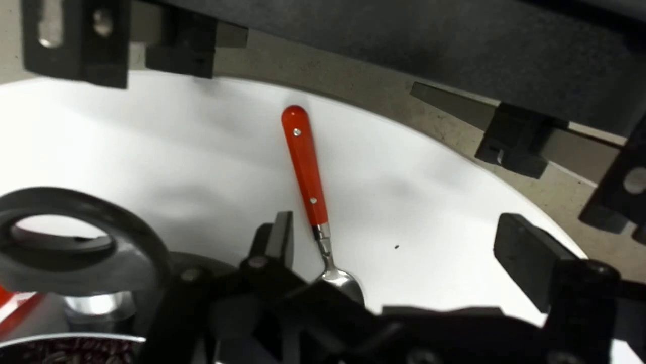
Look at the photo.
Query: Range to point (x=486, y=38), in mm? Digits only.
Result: 144
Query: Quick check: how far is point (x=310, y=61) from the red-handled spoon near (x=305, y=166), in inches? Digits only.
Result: 32.5
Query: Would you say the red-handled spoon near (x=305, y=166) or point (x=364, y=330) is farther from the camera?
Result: red-handled spoon near (x=305, y=166)
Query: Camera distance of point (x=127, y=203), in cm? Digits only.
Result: 26.4
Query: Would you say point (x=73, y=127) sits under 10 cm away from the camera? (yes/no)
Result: No
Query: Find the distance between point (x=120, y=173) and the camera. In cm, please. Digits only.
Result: 25.3
